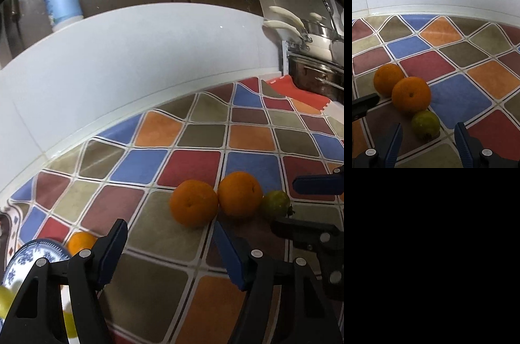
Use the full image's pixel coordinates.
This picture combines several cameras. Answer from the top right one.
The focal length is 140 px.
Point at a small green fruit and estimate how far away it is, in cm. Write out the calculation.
Pixel: (425, 124)
Endpoints: (421, 111), (431, 140)
Span in pixels = sqrt((431 - 421)**2 + (140 - 111)**2) = 31 px
Physical span ~ 3.0 cm
Distance from the camera = focal length * physical span / span in pixels = 140 * 3.0 / 31 = 13.5 cm
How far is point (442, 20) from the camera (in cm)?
27.3
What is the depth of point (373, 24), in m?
0.31
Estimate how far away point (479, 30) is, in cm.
26.3
